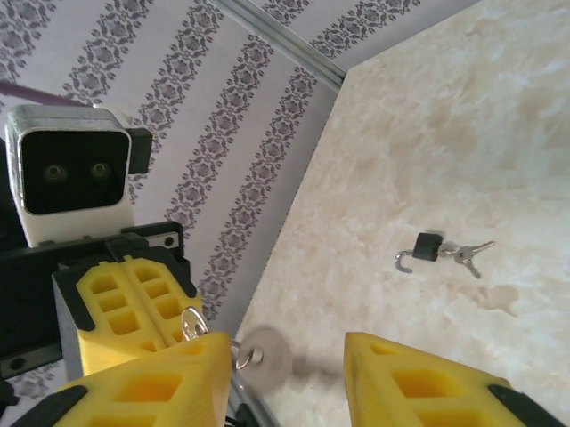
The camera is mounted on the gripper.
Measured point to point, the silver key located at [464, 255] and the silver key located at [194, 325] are 325 millimetres apart.
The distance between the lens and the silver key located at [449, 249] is 393 millimetres.
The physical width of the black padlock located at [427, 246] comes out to 27 millimetres.
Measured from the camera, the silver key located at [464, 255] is 375 millimetres away.
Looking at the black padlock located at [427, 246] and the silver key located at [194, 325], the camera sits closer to the silver key.
